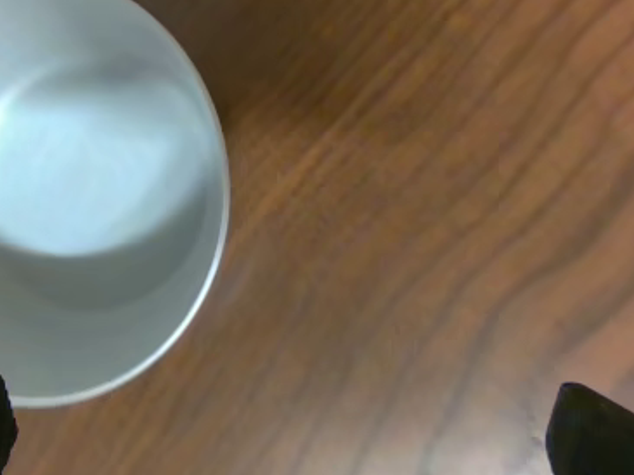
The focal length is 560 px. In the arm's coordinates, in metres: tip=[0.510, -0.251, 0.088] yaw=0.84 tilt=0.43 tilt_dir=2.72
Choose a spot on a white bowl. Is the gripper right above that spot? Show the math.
White bowl: at (28, 184)
Where the gripper would land: (312, 317)
Gap right in the picture: about -0.102 m
Gap up in the picture: about 0.043 m
Picture right, in the arm's axes = (cos(yaw), sin(yaw)) = (cos(0.84), sin(0.84)) = (0.667, 0.745)
Picture up, in the arm's axes = (-sin(yaw), cos(yaw)) = (-0.745, 0.667)
Move = gap right * picture right + gap up * picture up = -0.102 * (0.667, 0.745) + 0.043 * (-0.745, 0.667) = (-0.100, -0.047) m
Target = tip + move = (0.510, -0.251) + (-0.100, -0.047) = (0.410, -0.298) m
Length of the move = sqrt((-0.100)^2 + (-0.047)^2) = 0.110 m
Lined up (within 0.02 m)? 0.110 >= 0.02, so no
